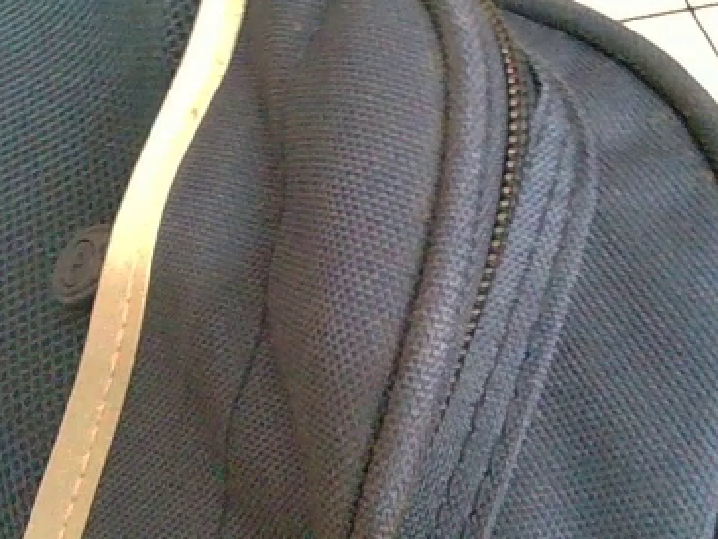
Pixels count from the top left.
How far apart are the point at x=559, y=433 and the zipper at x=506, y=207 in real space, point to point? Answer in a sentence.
The straight-line distance between the point at x=559, y=433 and the zipper at x=506, y=207 is 2.9cm.
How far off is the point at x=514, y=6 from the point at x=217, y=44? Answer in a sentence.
A string stretched from the point at x=217, y=44 to the point at x=514, y=6 would measure 4.7cm.
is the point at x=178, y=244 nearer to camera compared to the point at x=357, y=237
Nope
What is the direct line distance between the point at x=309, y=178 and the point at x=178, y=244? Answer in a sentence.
The segment joining the point at x=309, y=178 and the point at x=178, y=244 has a length of 2.7cm.
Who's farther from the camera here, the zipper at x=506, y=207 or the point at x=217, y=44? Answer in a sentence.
Of the zipper at x=506, y=207 and the point at x=217, y=44, the more distant from the viewpoint is the point at x=217, y=44.
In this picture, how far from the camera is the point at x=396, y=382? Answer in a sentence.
The z-distance from the camera to the point at x=396, y=382 is 8.5cm.
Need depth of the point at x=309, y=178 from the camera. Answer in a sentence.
The point at x=309, y=178 sits 9.7cm from the camera.
